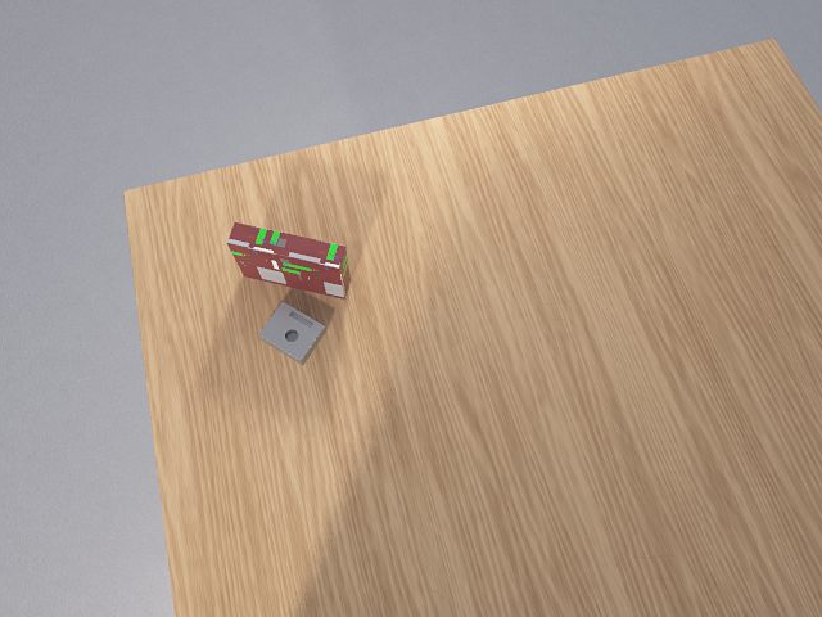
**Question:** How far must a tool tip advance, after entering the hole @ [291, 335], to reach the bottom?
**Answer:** roughly 0.014 m

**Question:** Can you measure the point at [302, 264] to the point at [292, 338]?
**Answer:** roughly 0.113 m

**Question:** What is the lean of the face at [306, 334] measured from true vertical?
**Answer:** roughly 89°

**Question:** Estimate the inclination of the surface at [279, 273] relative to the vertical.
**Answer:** roughly 0°

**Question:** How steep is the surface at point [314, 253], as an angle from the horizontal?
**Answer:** roughly 1°

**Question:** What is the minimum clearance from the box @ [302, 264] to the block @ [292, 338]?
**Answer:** roughly 0.031 m

